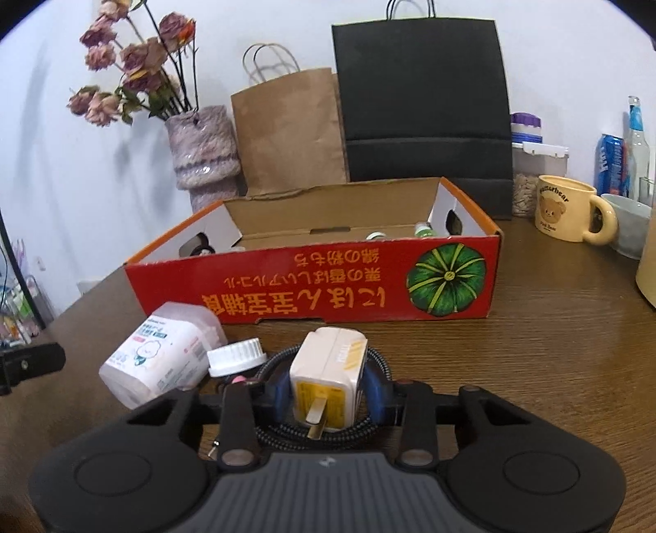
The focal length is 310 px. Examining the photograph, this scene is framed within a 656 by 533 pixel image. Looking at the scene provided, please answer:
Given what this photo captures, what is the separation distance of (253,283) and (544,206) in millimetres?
403

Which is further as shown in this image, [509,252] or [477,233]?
[509,252]

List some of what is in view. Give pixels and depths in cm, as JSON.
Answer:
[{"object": "charger plug", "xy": [328, 379], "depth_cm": 12.4}, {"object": "white cap", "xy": [237, 356], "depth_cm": 18.6}, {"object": "bear mug", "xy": [570, 209], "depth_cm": 30.9}]

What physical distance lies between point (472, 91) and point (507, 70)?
175mm

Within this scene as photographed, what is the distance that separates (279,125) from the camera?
1.574ft

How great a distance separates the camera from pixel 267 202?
1.444 feet

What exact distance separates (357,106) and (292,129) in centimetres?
13.4

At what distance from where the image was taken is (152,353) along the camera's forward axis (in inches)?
6.87

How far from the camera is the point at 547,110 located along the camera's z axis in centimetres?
39.0

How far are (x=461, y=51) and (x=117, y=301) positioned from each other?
620 millimetres

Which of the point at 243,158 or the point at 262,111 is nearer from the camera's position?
the point at 262,111

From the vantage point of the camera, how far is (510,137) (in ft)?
1.157

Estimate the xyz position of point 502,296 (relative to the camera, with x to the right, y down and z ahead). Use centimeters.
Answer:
(16.0, 0.0, 24.9)

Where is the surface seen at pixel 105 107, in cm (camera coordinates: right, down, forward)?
(-41.0, -34.7, 36.2)

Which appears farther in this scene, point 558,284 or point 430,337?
point 558,284

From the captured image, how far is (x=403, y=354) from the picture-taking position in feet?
0.686

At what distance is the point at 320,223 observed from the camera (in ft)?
1.463

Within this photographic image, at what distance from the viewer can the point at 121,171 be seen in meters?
0.672
